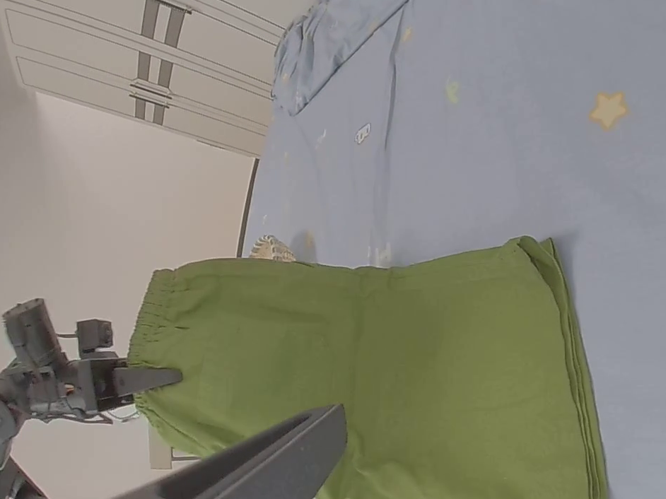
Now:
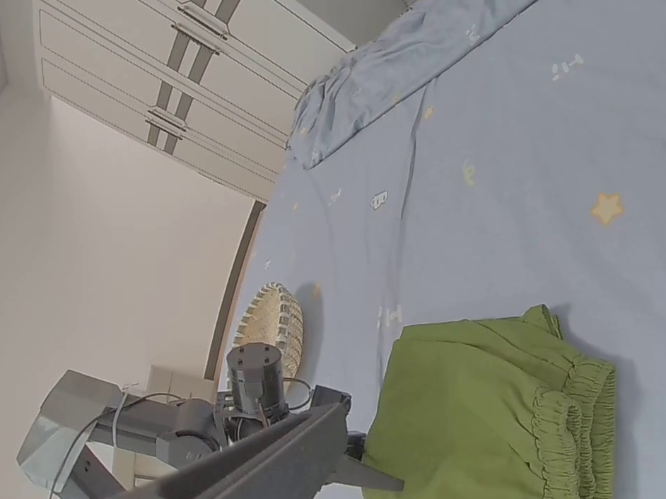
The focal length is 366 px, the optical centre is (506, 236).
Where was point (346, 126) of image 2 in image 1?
[326, 64]
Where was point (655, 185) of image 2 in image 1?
[664, 78]
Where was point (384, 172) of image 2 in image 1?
[366, 104]
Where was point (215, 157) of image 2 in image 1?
[205, 119]
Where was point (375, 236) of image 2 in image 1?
[360, 172]
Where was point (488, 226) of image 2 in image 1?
[474, 145]
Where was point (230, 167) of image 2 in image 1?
[222, 128]
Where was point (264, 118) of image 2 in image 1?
[249, 71]
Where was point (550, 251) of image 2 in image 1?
[545, 165]
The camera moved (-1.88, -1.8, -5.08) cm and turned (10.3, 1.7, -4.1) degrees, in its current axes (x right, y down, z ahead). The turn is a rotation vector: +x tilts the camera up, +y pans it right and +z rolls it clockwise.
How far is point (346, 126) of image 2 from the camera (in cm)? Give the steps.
In image 1: (326, 64)
Lens distortion: too large to triangulate
Depth ≈ 90.3 cm
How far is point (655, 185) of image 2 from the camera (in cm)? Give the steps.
In image 1: (664, 78)
Lens distortion: too large to triangulate
Depth ≈ 33.0 cm
